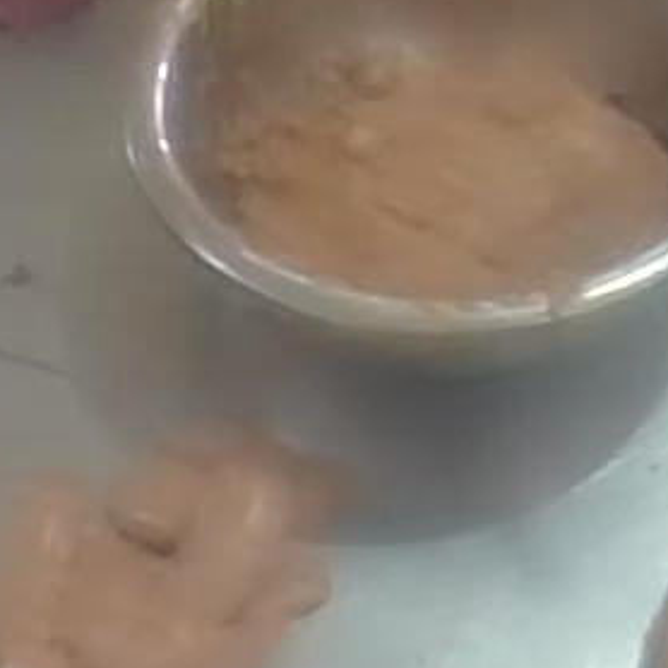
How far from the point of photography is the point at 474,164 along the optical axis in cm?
71.5

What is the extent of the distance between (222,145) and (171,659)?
0.285 metres

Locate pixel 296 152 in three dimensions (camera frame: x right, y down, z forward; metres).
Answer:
(-0.018, -0.090, 0.739)

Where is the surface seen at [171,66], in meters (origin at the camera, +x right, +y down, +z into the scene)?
(-0.075, -0.124, 0.691)

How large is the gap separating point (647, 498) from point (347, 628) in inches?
5.90

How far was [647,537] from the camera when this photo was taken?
0.646m

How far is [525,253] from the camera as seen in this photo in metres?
0.698

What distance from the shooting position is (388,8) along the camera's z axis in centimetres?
77.0

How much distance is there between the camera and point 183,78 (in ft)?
2.320

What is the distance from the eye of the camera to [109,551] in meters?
0.627

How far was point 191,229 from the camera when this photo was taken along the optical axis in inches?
25.25

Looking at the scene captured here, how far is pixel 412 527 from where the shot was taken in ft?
2.140

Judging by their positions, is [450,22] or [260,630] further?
[450,22]

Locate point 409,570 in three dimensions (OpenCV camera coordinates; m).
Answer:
(0.033, 0.103, 0.637)

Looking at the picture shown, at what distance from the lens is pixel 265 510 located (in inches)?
24.95

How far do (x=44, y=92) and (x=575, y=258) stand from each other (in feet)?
1.200

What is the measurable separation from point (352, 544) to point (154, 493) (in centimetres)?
8.9

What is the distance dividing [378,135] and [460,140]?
0.041 m

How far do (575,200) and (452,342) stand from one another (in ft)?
0.441
